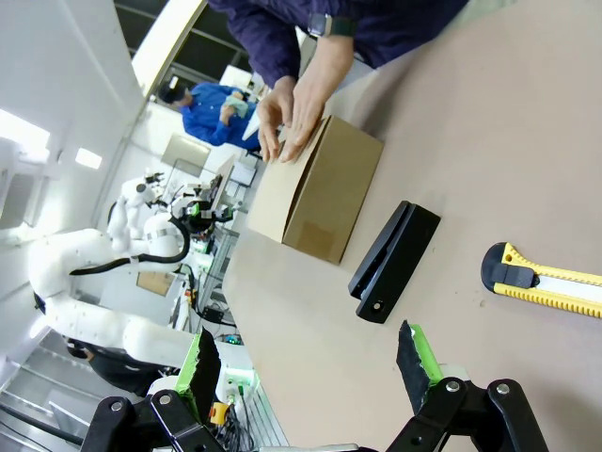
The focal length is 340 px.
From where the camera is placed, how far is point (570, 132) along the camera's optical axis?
19.4cm

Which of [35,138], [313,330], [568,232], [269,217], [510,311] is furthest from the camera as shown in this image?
[35,138]

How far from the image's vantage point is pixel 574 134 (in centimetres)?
19.0

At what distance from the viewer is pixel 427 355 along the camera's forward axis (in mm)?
119

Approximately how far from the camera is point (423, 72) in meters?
0.42

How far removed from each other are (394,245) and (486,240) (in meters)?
0.09

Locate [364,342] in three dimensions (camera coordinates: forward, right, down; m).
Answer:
(0.348, 0.067, 0.115)

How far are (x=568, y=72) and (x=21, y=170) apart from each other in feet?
10.84

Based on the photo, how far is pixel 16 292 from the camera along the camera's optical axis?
103.70 inches

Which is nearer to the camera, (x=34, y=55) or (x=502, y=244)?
(x=502, y=244)

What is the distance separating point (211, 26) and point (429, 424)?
23.325 ft

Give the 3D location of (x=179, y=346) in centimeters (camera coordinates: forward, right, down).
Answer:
(85.7, -33.1, 30.4)

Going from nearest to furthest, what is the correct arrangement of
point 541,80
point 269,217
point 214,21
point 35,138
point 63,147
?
1. point 541,80
2. point 269,217
3. point 35,138
4. point 63,147
5. point 214,21

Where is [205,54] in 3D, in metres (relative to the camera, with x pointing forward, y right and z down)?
(5.680, -1.803, -3.386)

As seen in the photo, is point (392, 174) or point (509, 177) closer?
point (509, 177)

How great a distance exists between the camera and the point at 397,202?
0.39m

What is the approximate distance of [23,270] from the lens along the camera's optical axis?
273.2 cm

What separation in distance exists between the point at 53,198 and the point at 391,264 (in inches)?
160.09

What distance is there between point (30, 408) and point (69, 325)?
2.89m

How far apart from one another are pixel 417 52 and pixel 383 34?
10.7 cm

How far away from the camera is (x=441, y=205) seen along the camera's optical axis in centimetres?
31.5

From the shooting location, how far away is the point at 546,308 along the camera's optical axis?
180 mm

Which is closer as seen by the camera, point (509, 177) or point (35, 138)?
point (509, 177)
